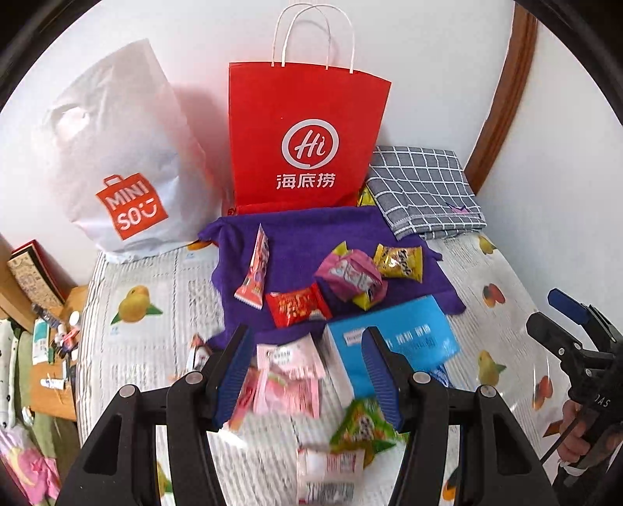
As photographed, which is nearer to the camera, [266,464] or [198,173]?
[266,464]

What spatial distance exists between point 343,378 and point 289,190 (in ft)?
0.952

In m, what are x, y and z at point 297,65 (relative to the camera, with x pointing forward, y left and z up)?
(0.210, 0.013, 0.248)

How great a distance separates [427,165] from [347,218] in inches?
11.27

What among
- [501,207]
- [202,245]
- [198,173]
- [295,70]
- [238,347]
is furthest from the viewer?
[501,207]

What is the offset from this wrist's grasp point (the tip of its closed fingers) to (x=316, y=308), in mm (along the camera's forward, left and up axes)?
(167, -11, -12)

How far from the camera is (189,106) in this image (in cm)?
29.1

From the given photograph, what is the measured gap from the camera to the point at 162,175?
244mm

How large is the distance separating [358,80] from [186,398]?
365 mm

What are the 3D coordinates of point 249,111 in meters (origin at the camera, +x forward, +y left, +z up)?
(0.245, 0.073, 0.200)

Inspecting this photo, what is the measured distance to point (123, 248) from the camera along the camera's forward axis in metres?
0.297

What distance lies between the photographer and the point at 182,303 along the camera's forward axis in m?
0.301

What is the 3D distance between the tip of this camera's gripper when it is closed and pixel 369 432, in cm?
15.1

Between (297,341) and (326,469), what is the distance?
0.149 m

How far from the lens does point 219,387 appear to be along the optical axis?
69mm

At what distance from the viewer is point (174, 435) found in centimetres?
4.6

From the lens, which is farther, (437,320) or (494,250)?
(494,250)

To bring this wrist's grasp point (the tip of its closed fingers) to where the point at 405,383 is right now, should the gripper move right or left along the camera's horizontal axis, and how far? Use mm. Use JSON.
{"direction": "right", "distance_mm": 34}

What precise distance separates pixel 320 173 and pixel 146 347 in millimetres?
361

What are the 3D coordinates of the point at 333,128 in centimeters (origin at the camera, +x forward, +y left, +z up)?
(29.7, -3.6, 20.3)

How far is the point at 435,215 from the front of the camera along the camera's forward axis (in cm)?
42.1

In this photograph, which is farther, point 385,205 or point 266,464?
point 385,205

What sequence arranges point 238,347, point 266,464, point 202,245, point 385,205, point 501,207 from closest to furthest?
point 238,347 → point 266,464 → point 202,245 → point 385,205 → point 501,207

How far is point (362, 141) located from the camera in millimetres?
329

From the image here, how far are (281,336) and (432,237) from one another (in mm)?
360

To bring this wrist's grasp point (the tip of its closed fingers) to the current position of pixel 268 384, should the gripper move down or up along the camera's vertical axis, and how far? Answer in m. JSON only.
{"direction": "down", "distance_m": 0.083}

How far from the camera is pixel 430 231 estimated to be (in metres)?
0.413
